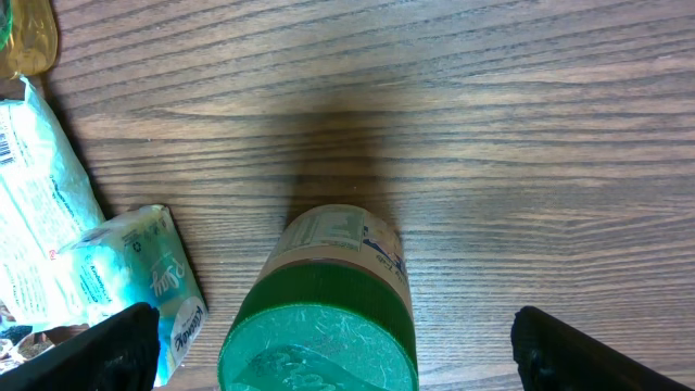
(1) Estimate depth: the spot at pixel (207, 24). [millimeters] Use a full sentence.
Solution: From the lens, the spot at pixel (207, 24) is about 158 millimeters away.
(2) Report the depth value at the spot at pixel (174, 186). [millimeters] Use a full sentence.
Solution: Seen from the camera, the spot at pixel (174, 186) lies at a depth of 186 millimeters.
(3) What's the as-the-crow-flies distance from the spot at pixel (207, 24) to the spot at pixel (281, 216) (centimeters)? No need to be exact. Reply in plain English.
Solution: Straight-line distance, the spot at pixel (207, 24) to the spot at pixel (281, 216): 10 centimeters.
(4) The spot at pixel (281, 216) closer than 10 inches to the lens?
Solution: yes
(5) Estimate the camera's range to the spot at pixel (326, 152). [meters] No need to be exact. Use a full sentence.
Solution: From where the picture was taken, the spot at pixel (326, 152) is about 0.17 meters away.
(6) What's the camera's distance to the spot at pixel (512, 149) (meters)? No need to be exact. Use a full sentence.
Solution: The camera sees the spot at pixel (512, 149) at a depth of 0.16 meters.
